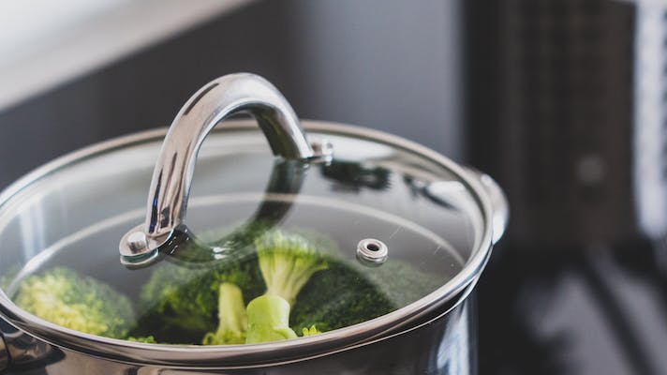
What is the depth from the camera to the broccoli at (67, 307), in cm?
97.4
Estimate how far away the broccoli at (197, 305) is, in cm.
97.4
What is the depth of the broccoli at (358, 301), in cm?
96.6
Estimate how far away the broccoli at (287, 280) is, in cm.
97.8
